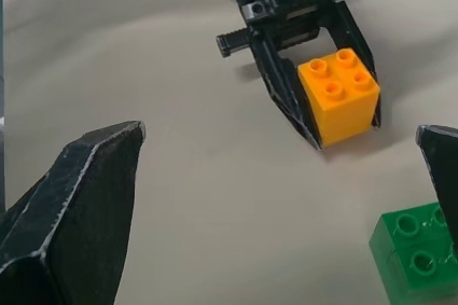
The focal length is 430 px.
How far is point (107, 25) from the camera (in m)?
0.302
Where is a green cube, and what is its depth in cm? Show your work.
Location: (411, 245)
Edge pixels: (399, 210), (432, 299)
Span in the image = sqrt((432 - 399)^2 + (299 - 210)^2) = 95 px
Real span: about 3.6 cm
Depth = focal length * real span / span in the image = 430 * 3.6 / 95 = 16.3 cm
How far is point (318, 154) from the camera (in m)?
0.223
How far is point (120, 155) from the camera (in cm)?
8.6
